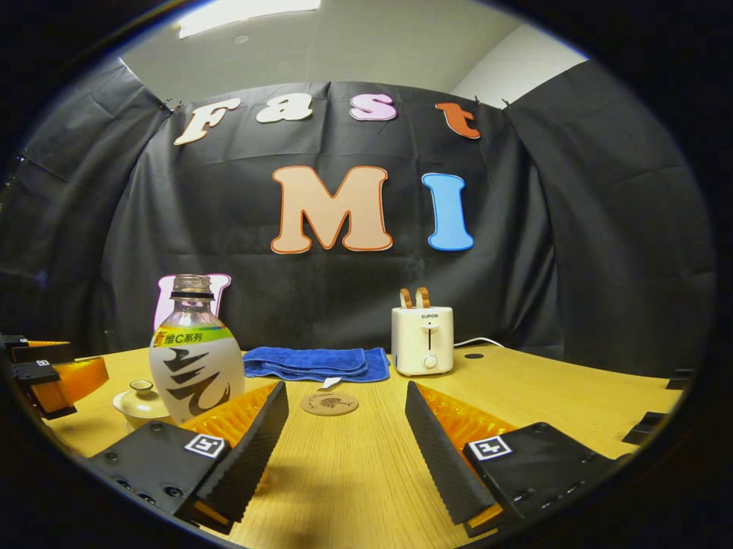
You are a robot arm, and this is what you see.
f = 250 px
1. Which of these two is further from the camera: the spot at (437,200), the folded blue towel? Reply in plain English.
Of the two, the spot at (437,200) and the folded blue towel, the farther is the spot at (437,200).
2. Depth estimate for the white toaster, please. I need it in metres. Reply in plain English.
The range from the camera to the white toaster is 0.473m.
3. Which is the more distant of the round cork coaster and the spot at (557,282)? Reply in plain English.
Comparing the round cork coaster with the spot at (557,282), the object at greater depth is the spot at (557,282).
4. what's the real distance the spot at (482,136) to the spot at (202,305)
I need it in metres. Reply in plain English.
Measured point to point, the spot at (482,136) and the spot at (202,305) are 1.217m apart.
